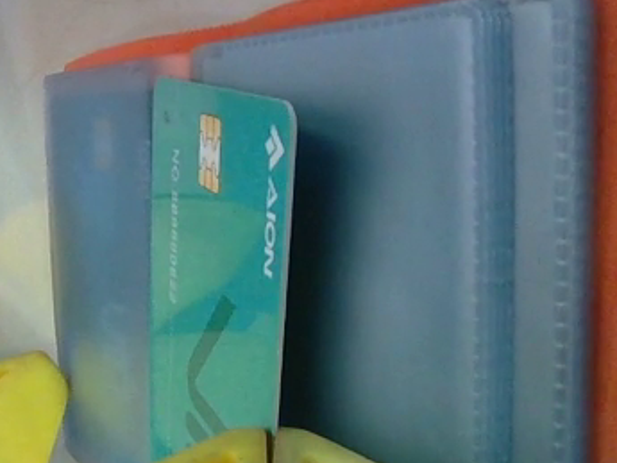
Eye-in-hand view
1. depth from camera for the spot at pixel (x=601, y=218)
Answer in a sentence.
Seen from the camera, the spot at pixel (x=601, y=218) lies at a depth of 6.9 cm.
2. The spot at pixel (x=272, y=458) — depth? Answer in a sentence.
Measured from the camera, the spot at pixel (x=272, y=458) is 8.3 cm away.
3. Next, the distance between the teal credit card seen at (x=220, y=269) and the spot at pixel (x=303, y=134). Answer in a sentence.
The spot at pixel (x=303, y=134) lies at a distance from the teal credit card seen at (x=220, y=269) of about 2.3 cm.
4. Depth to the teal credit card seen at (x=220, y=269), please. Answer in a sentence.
The teal credit card seen at (x=220, y=269) appears at a camera distance of 9.9 cm.
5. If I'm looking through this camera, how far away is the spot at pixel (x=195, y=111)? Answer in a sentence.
Along the camera's viewing axis, the spot at pixel (x=195, y=111) is 10.1 cm out.
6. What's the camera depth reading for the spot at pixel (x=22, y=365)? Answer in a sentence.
The depth at the spot at pixel (x=22, y=365) is 16.0 cm.
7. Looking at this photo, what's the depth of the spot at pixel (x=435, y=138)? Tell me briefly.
The spot at pixel (x=435, y=138) sits 7.5 cm from the camera.
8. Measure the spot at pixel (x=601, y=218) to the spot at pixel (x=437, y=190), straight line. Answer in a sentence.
The spot at pixel (x=601, y=218) and the spot at pixel (x=437, y=190) are 1.6 cm apart.
